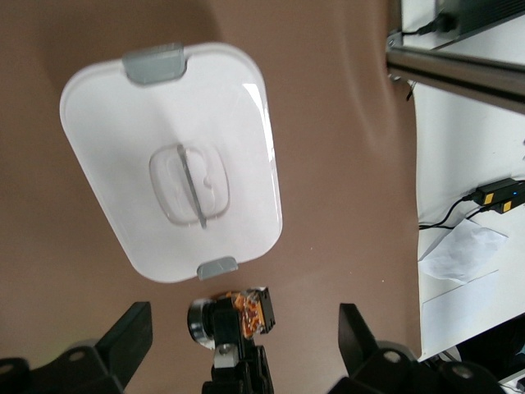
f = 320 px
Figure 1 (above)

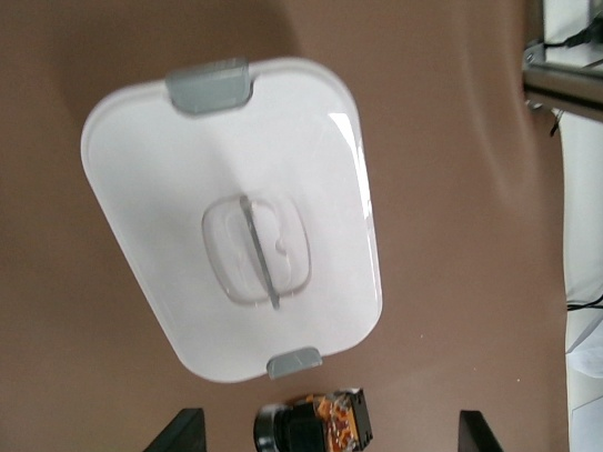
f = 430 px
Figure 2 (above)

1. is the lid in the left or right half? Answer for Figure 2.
Left
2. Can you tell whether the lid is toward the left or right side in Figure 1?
Left
